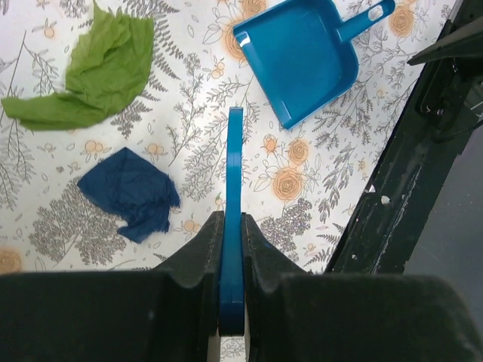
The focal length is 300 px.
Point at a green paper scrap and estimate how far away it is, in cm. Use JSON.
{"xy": [108, 71], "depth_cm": 28.0}
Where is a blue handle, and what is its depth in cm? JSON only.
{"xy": [356, 26], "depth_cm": 33.7}
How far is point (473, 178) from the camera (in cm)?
45.9
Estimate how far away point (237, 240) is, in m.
0.115
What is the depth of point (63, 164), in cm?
28.9
